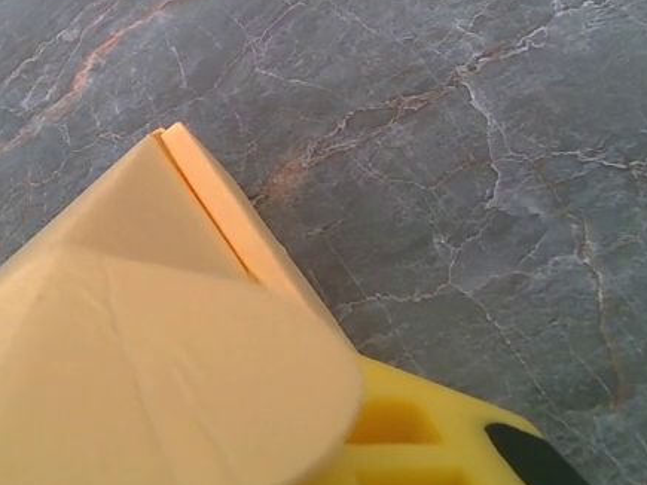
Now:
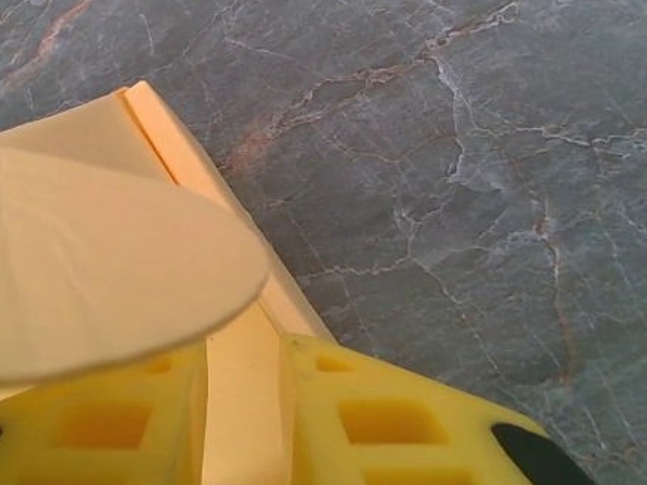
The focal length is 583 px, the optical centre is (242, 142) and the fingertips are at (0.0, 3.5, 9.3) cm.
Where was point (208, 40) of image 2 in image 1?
[240, 72]
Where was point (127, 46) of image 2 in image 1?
[159, 79]
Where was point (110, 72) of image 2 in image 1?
[144, 104]
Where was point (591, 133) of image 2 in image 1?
[628, 155]
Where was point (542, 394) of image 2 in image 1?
[592, 420]
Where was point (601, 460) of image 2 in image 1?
out of view
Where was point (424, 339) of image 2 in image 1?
[469, 366]
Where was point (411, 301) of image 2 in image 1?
[454, 327]
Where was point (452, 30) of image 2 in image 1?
[482, 56]
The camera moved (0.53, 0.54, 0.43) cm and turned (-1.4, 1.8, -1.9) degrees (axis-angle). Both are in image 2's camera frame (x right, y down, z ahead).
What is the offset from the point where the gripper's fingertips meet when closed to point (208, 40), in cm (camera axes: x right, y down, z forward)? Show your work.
Same point in image 1: (240, 72)
Lens distortion: small
With the camera's turn undone = (240, 72) rotated by (1.4, -1.8, 1.9) degrees = (224, 57)
Shift in y = 57 - 40 = 17 px
Pixels from centre = 57 - 142 = -85 px
Depth = (focal length * move down - pixels from centre * move ahead) / shift = (583 * 0.54 - (-85) * 0.43) / 17 = (314.82 - (-36.55)) / 17 = 351.37 / 17 = 20.7 cm
Right of the camera = (x - centre x) * depth / focal length = (208 - 242) * 20.7 / 583 = -1.2 cm
Down from the camera = (y - centre y) * depth / focal length = (40 - 142) * 20.7 / 583 = -3.6 cm
Offset = (right, down, depth) - fingertips = (-1.2, -3.6, 20.7) - (0.0, 3.5, 9.3) = (-1.2, -7.1, 11.4) cm
Between the fingers? no
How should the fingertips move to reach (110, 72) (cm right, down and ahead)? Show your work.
Same point in image 1: (144, 104)
Lens distortion: small
With the camera's turn undone = (144, 104) rotated by (1.4, -1.8, 1.9) degrees = (126, 86)
Shift in x = 126 - 110 = 16 px
Pixels from centre = 126 - 242 = -116 px
Depth = (focal length * move right - pixels from centre * move ahead) / shift = (583 * 0.53 - (-116) * 0.43) / 16 = (308.99 - (-49.88)) / 16 = 358.87 / 16 = 22.4 cm
Right of the camera = (x - centre x) * depth / focal length = (110 - 242) * 22.4 / 583 = -5.1 cm
Down from the camera = (y - centre y) * depth / focal length = (72 - 142) * 22.4 / 583 = -2.7 cm
Offset = (right, down, depth) - fingertips = (-5.1, -2.7, 22.4) - (0.0, 3.5, 9.3) = (-5.1, -6.2, 13.1) cm
Between the fingers? no
